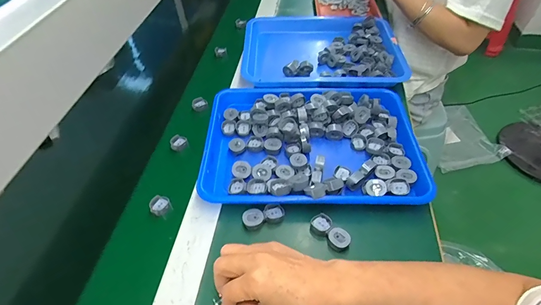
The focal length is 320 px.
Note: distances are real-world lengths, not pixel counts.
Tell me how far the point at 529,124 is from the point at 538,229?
1.740ft

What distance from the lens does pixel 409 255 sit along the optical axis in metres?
0.430

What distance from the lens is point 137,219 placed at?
467mm

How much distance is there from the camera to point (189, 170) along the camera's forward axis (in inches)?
20.64

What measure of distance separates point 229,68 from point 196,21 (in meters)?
0.944

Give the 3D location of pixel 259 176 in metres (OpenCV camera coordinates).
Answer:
(-0.015, 0.035, 0.472)

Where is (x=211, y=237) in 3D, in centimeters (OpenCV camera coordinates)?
(-7.9, 11.3, 43.1)

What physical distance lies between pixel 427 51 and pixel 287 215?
564mm

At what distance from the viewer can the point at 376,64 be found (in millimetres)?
650

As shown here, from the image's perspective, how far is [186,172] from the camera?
20.51 inches

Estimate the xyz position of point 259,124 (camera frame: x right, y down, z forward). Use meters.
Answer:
(-0.018, -0.045, 0.531)

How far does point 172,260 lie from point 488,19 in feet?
2.329

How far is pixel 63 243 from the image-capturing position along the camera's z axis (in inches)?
31.80

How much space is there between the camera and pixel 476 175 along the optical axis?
132.0 cm

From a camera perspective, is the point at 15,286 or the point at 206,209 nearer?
the point at 206,209

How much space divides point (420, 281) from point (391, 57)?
0.464m

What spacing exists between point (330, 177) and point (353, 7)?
0.565 meters

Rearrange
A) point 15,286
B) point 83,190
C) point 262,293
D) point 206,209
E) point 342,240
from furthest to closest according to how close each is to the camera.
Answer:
point 83,190, point 15,286, point 206,209, point 342,240, point 262,293

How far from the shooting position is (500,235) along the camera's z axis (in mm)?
1265

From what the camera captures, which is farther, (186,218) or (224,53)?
(224,53)

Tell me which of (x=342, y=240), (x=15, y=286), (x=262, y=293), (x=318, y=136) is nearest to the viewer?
(x=262, y=293)

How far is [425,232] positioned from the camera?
1.446 feet

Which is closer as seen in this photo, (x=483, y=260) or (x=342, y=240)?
(x=342, y=240)
